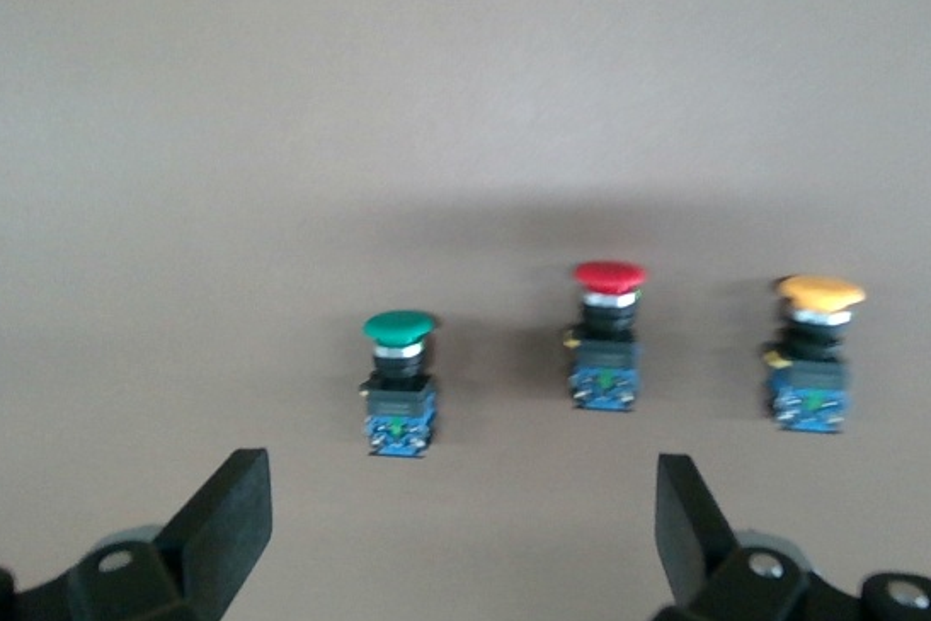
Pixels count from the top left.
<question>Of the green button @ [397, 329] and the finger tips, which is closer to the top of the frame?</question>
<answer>The green button @ [397, 329]</answer>
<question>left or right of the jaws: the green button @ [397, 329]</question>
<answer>Left</answer>
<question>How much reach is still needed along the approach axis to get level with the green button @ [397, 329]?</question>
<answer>206 millimetres</answer>
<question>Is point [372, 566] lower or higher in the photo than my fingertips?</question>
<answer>Lower</answer>
